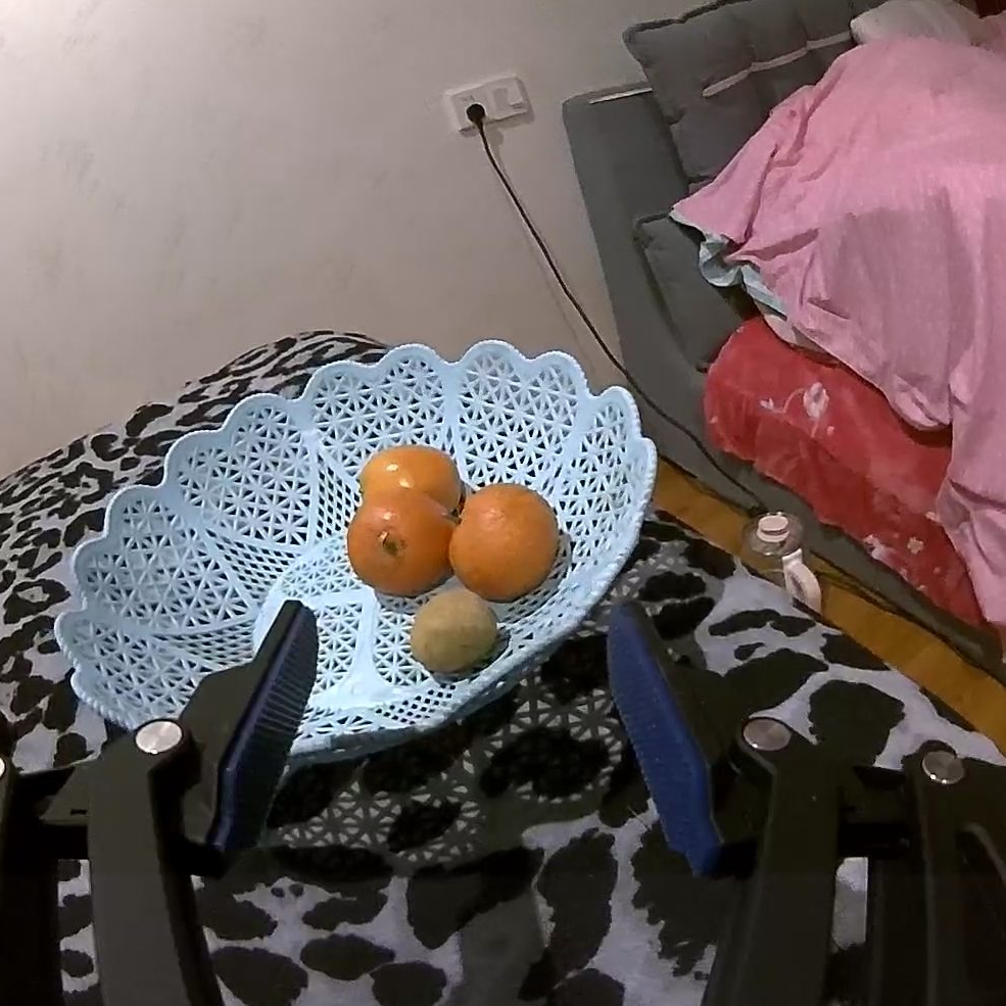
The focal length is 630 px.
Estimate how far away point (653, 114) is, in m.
1.167
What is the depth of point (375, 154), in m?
1.134
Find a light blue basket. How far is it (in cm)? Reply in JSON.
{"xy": [194, 564], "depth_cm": 25.3}
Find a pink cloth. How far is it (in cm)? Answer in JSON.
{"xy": [937, 219], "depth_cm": 60.4}
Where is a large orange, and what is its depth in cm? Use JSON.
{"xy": [506, 541], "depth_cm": 20.0}
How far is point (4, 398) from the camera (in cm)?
102.4
